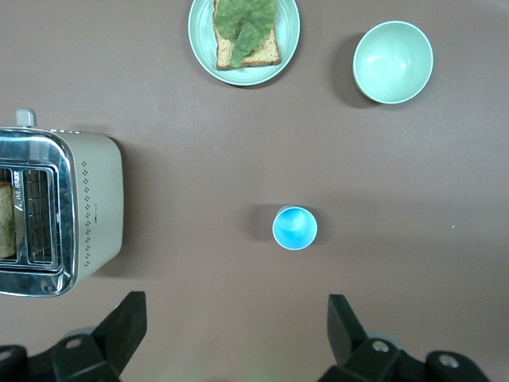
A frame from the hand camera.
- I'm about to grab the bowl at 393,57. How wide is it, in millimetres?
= 133
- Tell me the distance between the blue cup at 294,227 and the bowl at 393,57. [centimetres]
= 36.2
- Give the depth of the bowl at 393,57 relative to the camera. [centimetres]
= 55.9
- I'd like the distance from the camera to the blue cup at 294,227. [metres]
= 0.602
